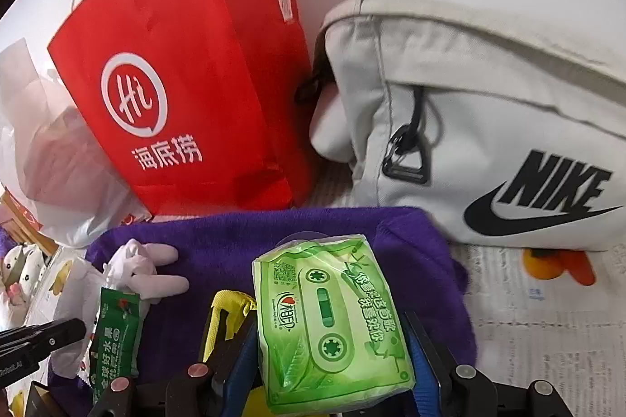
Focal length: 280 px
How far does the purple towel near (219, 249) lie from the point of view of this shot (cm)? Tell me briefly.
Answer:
23.3 centimeters, roughly.
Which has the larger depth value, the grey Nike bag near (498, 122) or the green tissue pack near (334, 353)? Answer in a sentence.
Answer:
The grey Nike bag is the farther one.
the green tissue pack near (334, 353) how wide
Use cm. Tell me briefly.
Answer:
Looks like 5.2 centimeters.
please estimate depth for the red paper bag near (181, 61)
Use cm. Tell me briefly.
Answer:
Maybe 13.8 centimeters.
